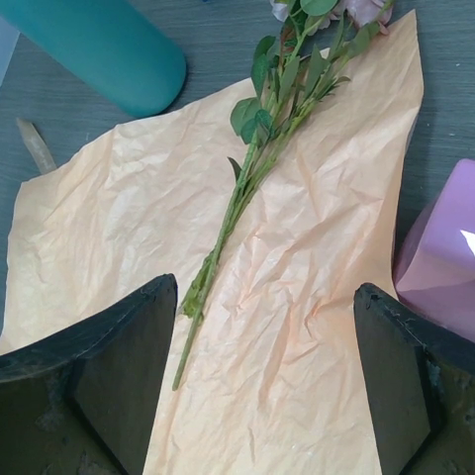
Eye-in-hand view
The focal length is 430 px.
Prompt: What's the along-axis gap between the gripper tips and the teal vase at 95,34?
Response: ~318 millimetres

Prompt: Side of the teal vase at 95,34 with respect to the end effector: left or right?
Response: left

